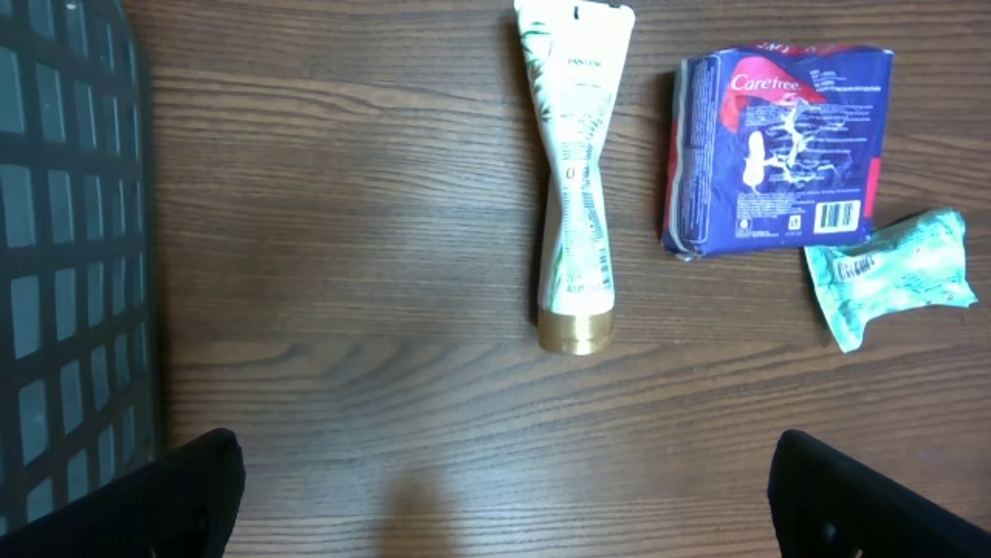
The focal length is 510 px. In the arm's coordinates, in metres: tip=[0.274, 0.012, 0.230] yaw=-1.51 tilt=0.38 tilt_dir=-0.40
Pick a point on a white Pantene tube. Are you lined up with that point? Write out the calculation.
White Pantene tube: pixel (573, 31)
Where the gripper would land: (430, 290)
Offset right in the picture ≈ 0.078 m
Offset up in the picture ≈ 0.154 m
Picture right, in the arm's axes = (cos(yaw), sin(yaw)) = (cos(-1.51), sin(-1.51)) = (0.061, -0.998)
Picture up, in the arm's axes = (-sin(yaw), cos(yaw)) = (0.998, 0.061)
Move = offset right × picture right + offset up × picture up = 0.078 × (0.061, -0.998) + 0.154 × (0.998, 0.061) = (0.158, -0.068) m
New position = tip + move = (0.274, 0.012) + (0.158, -0.068) = (0.432, -0.056) m
Distance to move = √(0.158² + (-0.068)²) = 0.172 m
Lined up (within 0.02 m)? 0.172 ≥ 0.02, so no
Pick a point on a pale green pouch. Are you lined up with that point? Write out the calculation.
Pale green pouch: pixel (895, 273)
Where the gripper would land: (430, 290)
Offset right in the picture ≈ 0.328 m
Offset up in the picture ≈ 0.013 m
Picture right, in the arm's axes = (cos(yaw), sin(yaw)) = (cos(-1.51), sin(-1.51)) = (0.061, -0.998)
Picture up, in the arm's axes = (-sin(yaw), cos(yaw)) = (0.998, 0.061)
Move = offset right × picture right + offset up × picture up = 0.328 × (0.061, -0.998) + 0.013 × (0.998, 0.061) = (0.033, -0.327) m
New position = tip + move = (0.274, 0.012) + (0.033, -0.327) = (0.307, -0.315) m
Distance to move = √(0.033² + (-0.327)²) = 0.329 m
Lined up (within 0.02 m)? 0.329 ≥ 0.02, so no
